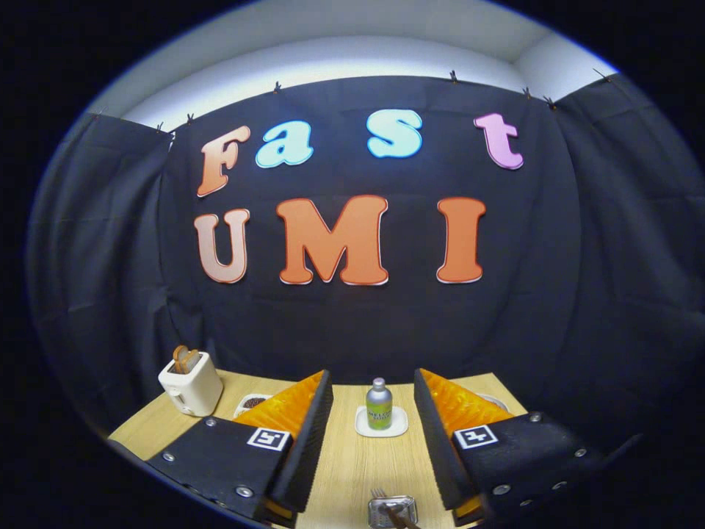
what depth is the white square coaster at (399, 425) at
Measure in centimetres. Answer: 47.3 cm
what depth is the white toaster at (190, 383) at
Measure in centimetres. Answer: 44.7 cm
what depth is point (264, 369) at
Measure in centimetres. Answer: 86.1 cm
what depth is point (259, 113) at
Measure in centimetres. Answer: 75.9 cm
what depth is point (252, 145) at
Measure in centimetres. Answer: 77.4 cm
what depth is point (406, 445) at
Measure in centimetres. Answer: 39.3 cm
